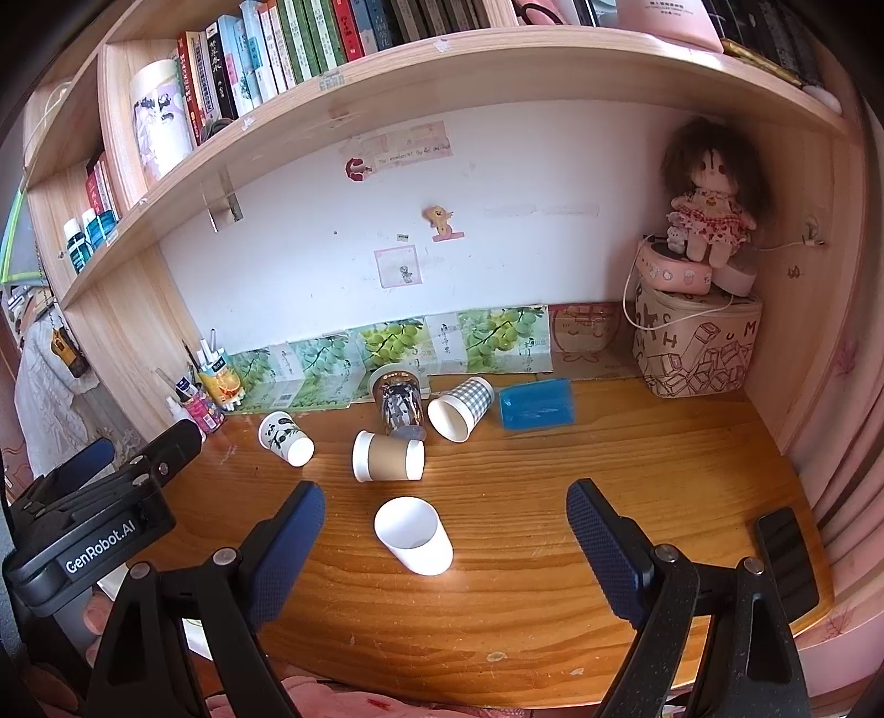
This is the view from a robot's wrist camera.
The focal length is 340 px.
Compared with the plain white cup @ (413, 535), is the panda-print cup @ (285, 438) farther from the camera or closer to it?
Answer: Farther.
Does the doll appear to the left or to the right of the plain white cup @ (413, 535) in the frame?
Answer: Right.
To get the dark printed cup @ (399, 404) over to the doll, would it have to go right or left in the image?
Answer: Right.
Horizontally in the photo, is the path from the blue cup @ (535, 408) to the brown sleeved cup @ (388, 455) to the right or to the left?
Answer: Left.
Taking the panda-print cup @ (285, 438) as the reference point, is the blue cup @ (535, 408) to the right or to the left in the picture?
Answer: Right.
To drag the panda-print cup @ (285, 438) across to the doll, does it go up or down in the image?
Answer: Up.
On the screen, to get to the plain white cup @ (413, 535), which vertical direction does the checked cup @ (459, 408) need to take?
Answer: Down.
